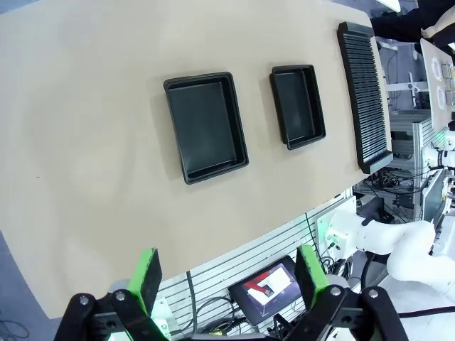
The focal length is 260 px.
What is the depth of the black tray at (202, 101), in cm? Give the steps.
Physical size ≈ 18.8 cm
Edges: (197, 76), (218, 174)
Apparent size = √((218 − 197)² + (174 − 76)²) = 100 px
Distance from the camera = focal length × physical size ÷ apparent size = 260 × 18.8 ÷ 100 = 48.9 cm
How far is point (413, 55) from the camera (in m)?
2.849
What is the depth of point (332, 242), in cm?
88.9
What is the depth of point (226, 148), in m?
0.519
